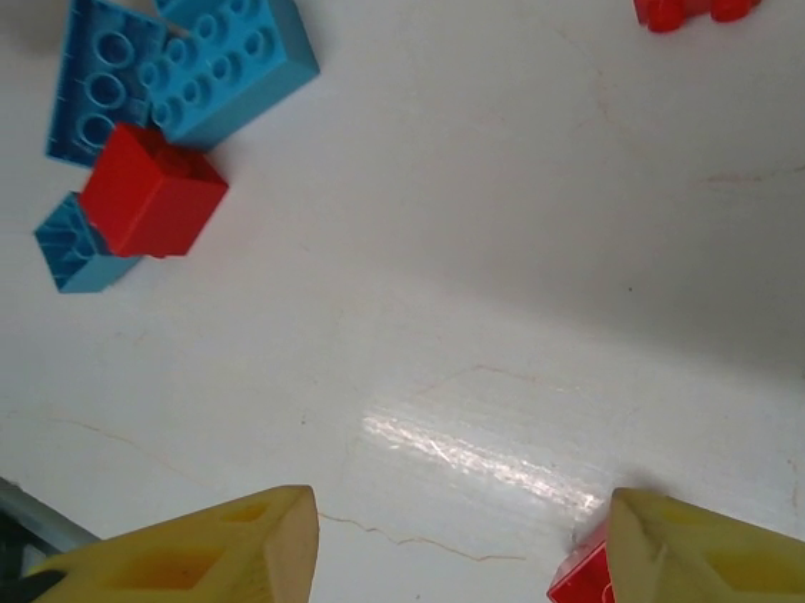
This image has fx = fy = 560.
Question: In this photo, is the gripper on the left or the right side of the small blue lego near [80, 263]?
Answer: right

Question: is the red lego near [150, 196] right of my fingertips? (yes/no)
Answer: no

Question: would the gripper's fingertips end up beyond the small blue lego near [80, 263] after going 80 mm forward? (yes/no)
Answer: no

